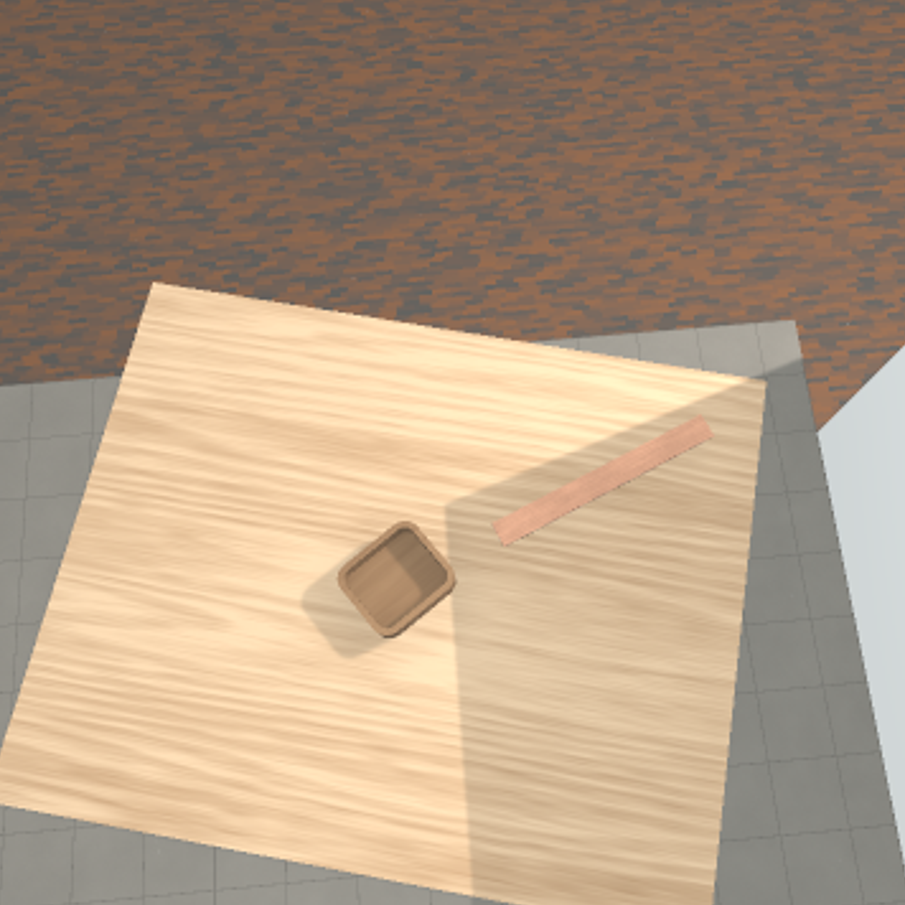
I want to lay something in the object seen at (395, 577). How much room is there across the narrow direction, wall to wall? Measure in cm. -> 5.8 centimetres
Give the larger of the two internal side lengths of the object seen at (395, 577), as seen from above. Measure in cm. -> 6.7 centimetres
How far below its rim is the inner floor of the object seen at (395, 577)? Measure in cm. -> 1.6 centimetres
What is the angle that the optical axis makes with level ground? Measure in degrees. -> 71°
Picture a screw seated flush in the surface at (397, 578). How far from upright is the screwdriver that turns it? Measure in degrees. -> 0°
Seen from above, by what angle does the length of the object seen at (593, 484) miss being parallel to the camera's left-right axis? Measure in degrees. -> 27°
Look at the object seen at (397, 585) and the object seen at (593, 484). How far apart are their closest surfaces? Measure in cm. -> 4.6 centimetres
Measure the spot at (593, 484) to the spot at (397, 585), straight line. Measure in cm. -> 18.2 centimetres
